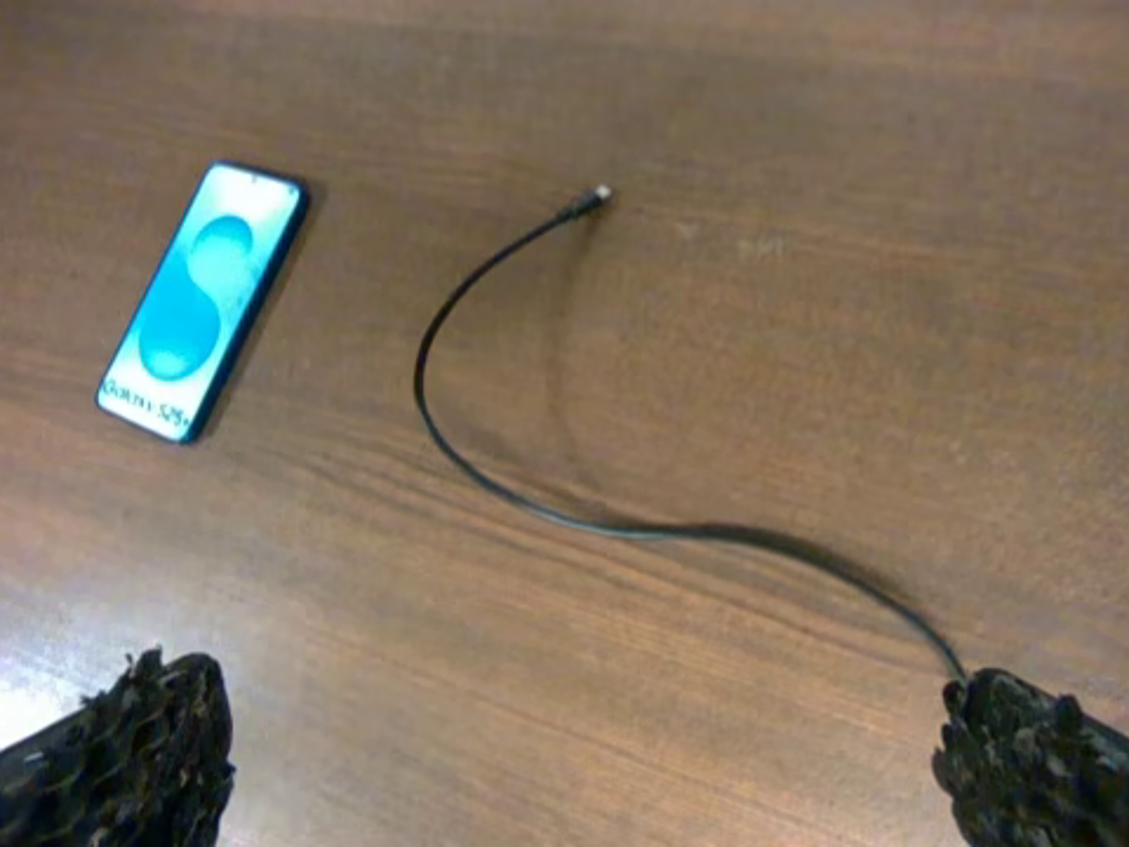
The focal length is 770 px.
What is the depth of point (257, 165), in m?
0.455
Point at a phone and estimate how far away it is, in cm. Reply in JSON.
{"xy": [226, 248], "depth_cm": 43.4}
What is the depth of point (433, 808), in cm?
33.9
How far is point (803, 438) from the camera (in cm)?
33.9
